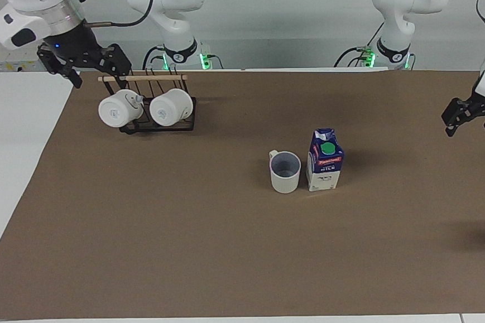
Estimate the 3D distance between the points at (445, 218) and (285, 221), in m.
0.432
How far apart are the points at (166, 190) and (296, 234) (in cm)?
38.3
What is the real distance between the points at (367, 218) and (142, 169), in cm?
65.5
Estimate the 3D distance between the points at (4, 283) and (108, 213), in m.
0.257
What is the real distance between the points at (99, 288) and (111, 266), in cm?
5.2
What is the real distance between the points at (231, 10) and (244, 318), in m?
1.441
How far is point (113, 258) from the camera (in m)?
0.850
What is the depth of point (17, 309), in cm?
77.5
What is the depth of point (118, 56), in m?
0.628
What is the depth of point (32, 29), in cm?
51.1
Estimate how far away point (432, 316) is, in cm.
78.6
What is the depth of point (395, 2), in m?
1.116
